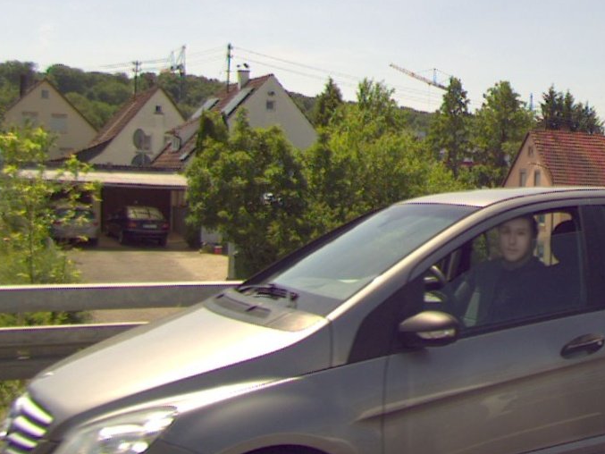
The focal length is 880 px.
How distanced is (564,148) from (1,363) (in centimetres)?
6469

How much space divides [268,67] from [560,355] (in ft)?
151

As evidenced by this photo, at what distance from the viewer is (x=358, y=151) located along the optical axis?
25517 millimetres

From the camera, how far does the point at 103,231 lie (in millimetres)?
38524

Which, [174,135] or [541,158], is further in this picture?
[541,158]

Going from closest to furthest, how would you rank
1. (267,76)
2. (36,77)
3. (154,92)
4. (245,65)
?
(267,76), (245,65), (154,92), (36,77)

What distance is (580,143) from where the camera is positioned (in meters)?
67.5

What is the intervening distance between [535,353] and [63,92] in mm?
82442

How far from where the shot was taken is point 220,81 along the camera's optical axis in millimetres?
55662

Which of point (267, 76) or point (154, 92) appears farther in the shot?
point (154, 92)

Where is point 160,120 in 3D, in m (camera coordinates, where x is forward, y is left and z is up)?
(63.98, 9.22, 7.00)

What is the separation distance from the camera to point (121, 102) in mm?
68147

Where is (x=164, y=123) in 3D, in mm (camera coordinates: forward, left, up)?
(64061, 8917, 6812)

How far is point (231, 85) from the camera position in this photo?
170 ft

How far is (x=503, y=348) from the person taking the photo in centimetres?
371

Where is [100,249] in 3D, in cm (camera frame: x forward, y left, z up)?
(3366, 680, -75)

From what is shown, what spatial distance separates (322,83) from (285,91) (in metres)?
11.8

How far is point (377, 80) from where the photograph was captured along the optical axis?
33406mm

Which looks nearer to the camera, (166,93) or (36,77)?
(166,93)

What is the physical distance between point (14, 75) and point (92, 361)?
83.1 m

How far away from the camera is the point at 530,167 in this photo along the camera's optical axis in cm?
6634

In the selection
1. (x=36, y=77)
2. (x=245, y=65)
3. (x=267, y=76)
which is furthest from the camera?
(x=36, y=77)

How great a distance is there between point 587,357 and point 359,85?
102 ft
